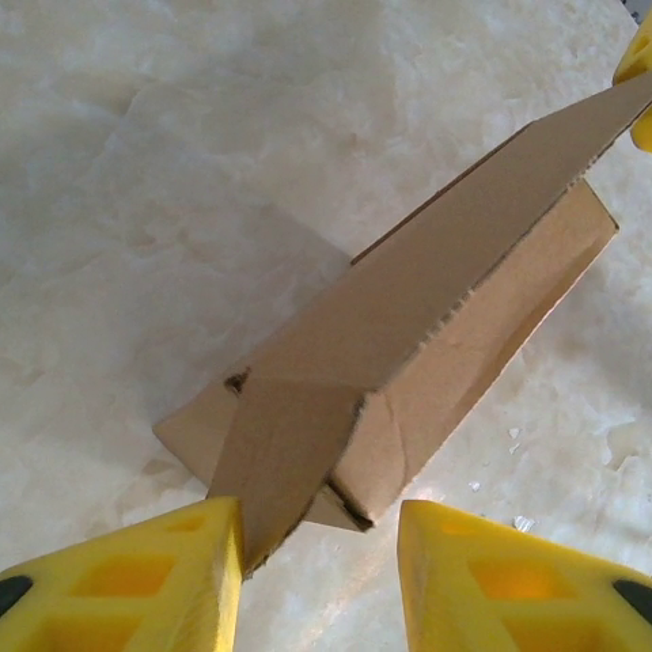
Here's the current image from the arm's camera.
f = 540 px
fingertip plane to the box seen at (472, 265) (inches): 1.3
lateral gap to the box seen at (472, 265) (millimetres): 30 right
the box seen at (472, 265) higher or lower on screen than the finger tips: higher
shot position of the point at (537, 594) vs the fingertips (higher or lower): lower
